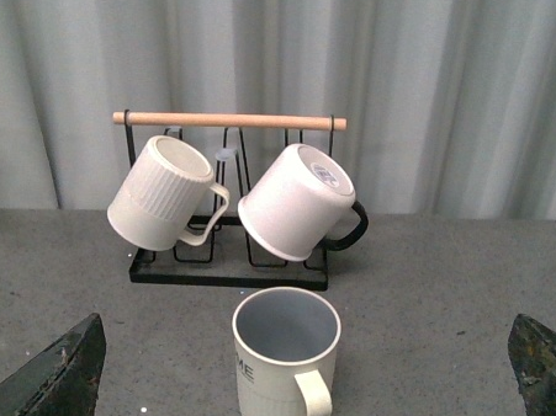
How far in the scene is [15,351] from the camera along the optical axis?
18.11 inches

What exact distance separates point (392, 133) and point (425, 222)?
0.134 metres

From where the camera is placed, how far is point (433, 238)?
663mm

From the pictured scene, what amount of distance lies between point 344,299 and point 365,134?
26.2cm

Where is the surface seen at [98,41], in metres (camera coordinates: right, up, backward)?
(-0.215, 0.200, -0.578)

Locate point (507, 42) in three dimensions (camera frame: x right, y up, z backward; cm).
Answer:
(28.4, 20.6, -62.1)

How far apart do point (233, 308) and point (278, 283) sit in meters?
0.060

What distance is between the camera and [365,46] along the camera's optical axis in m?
0.639

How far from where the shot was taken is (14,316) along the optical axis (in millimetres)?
500

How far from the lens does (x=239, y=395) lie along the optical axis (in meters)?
0.395

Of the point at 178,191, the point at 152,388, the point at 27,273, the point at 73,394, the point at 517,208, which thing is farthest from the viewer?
the point at 517,208

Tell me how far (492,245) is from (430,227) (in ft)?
0.268

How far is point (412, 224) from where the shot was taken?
2.279 feet

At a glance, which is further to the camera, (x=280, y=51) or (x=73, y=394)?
(x=280, y=51)

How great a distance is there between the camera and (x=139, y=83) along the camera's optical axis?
2.006 feet

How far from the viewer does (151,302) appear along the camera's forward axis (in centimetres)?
52.8

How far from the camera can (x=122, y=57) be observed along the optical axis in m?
0.590

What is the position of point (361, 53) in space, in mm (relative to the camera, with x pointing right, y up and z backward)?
(108, 200, -642)

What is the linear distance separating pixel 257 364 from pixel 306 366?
3.5cm

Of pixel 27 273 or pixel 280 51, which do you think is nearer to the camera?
pixel 27 273

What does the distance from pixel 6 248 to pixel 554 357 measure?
0.653 m

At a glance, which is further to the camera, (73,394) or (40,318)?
(40,318)

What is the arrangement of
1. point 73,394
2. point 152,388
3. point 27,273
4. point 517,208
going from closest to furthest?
point 73,394 < point 152,388 < point 27,273 < point 517,208
